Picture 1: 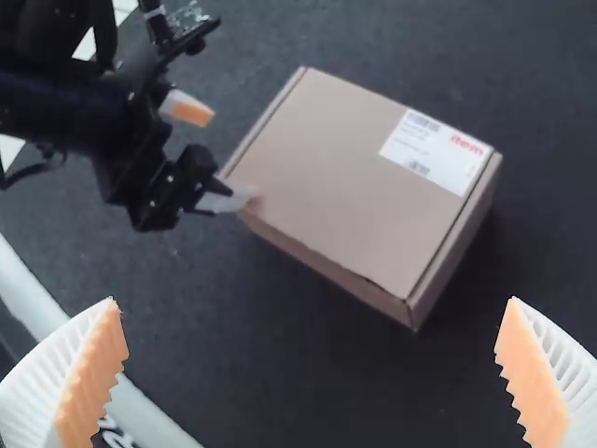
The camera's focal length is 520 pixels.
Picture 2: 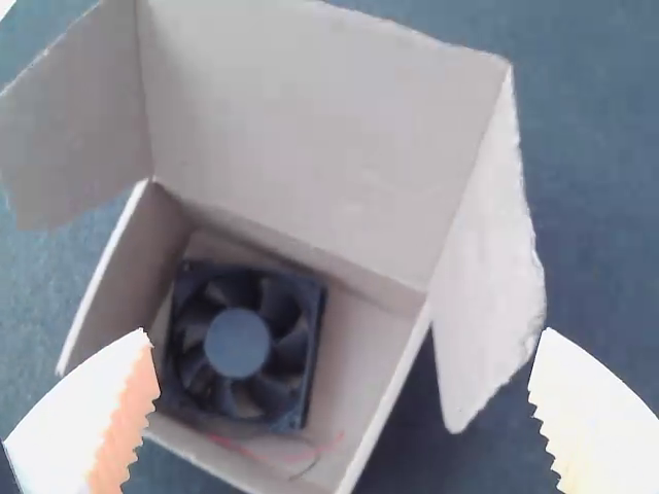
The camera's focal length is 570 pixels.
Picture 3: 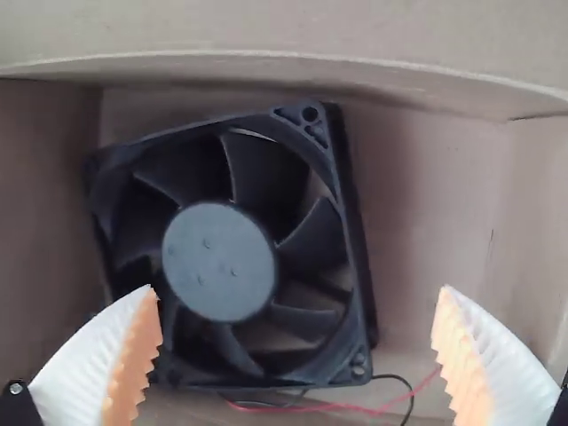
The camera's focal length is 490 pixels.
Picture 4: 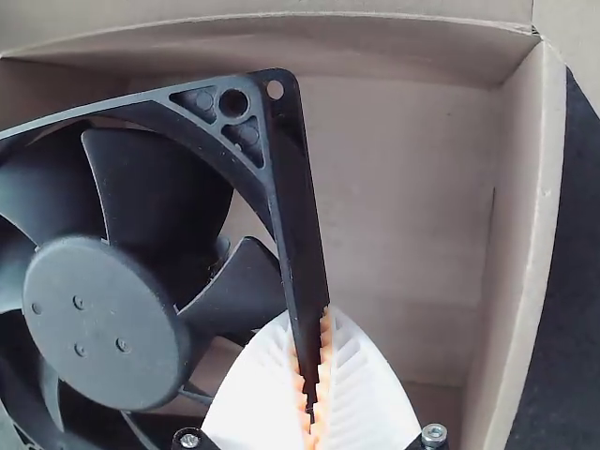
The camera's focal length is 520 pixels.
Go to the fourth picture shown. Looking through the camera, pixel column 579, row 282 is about 178 mm away.
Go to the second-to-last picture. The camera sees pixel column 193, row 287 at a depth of 155 mm.
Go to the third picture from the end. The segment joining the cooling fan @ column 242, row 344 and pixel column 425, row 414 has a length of 122 mm.
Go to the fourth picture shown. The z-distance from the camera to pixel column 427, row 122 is 185 mm.
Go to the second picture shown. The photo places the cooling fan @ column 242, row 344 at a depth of 325 mm.
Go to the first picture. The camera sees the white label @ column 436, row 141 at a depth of 343 mm.
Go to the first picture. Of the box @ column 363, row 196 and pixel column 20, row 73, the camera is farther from the box @ column 363, row 196.
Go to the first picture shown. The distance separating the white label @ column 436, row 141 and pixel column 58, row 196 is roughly 425 mm.
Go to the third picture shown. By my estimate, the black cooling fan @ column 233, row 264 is 150 mm from the camera.
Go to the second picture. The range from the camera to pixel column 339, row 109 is 221 mm.
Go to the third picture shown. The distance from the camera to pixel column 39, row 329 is 164 mm.
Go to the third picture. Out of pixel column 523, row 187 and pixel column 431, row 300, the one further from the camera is pixel column 431, row 300.
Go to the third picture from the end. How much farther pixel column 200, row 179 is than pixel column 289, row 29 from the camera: 83 mm.
